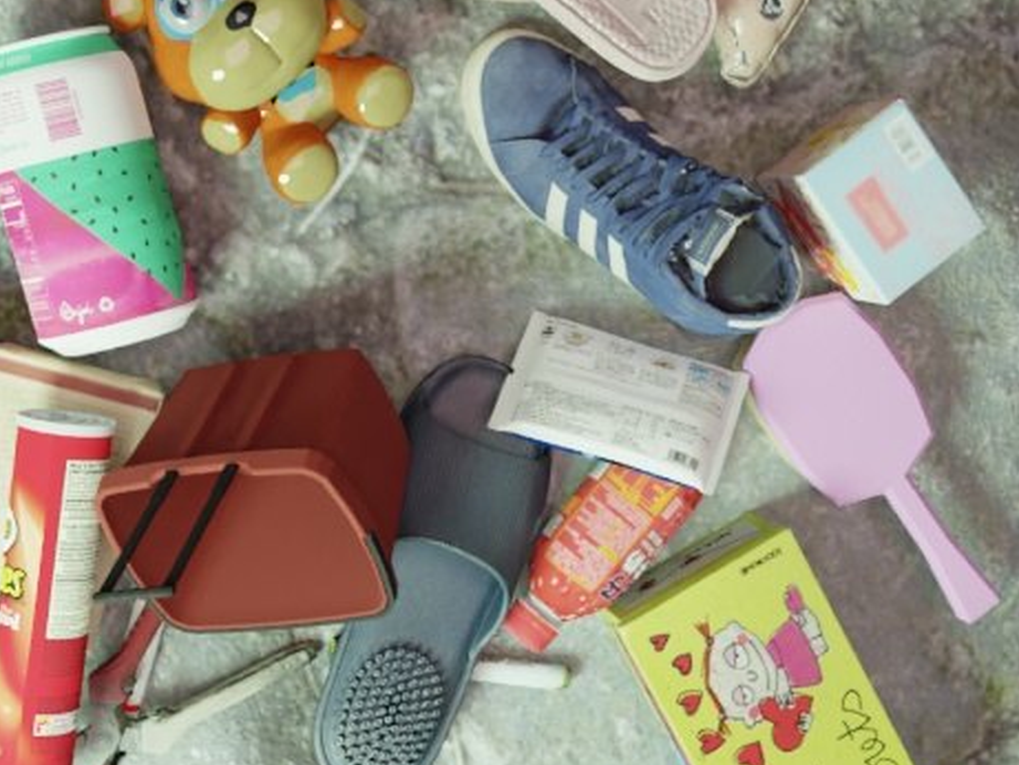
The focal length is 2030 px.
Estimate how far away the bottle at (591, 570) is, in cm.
119.9
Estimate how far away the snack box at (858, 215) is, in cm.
119.5
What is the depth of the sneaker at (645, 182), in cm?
115.1
